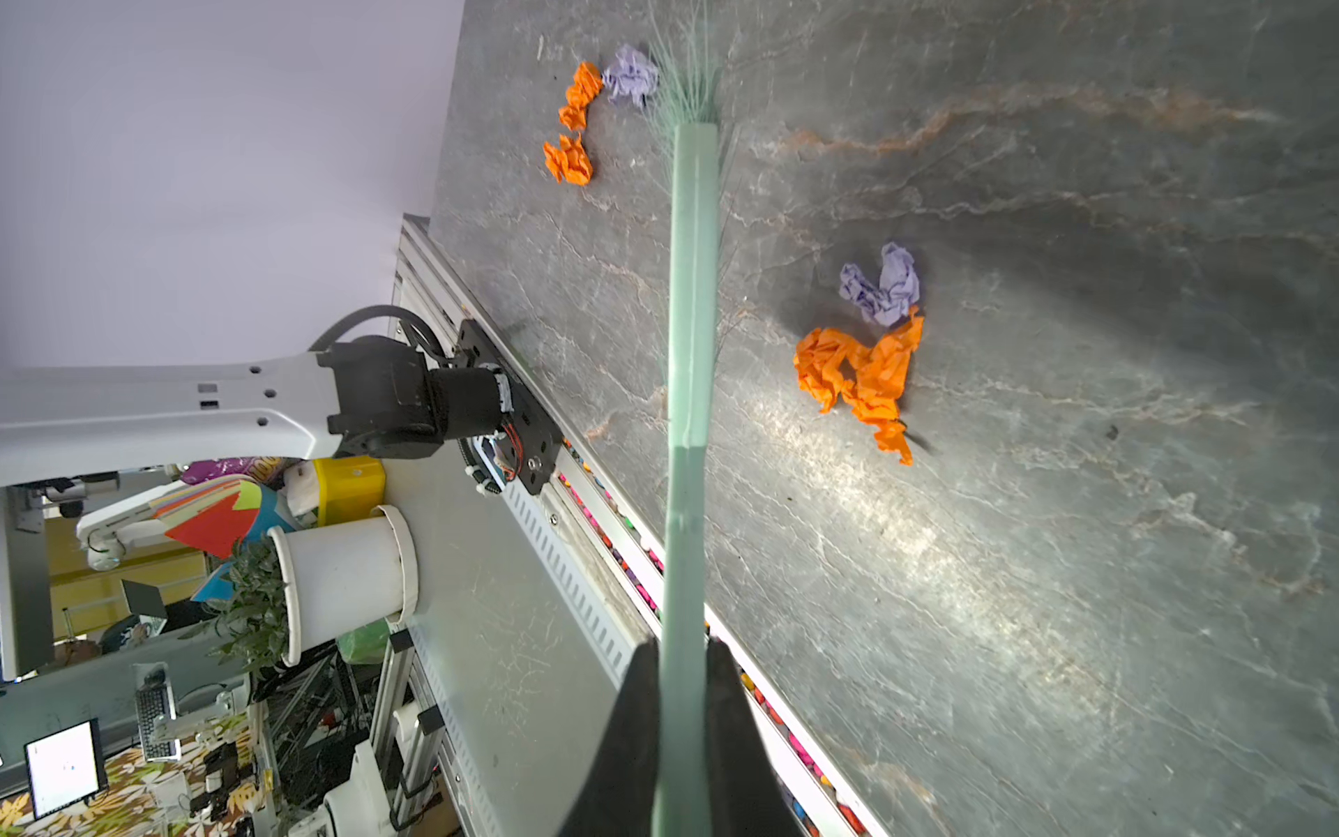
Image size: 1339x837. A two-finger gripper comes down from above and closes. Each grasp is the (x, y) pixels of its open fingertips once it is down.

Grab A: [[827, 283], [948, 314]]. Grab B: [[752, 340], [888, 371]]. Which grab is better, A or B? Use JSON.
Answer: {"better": "A", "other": "finger_hits_object"}

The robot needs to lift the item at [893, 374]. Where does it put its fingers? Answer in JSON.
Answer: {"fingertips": [[801, 404], [927, 243]]}

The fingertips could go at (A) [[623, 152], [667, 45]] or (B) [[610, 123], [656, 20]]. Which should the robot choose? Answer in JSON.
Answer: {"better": "B", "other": "slips"}

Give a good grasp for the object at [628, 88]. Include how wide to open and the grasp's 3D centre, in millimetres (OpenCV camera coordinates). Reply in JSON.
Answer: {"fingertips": [[619, 119], [655, 35]], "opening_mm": 51, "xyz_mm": [-28, -203, 314]}

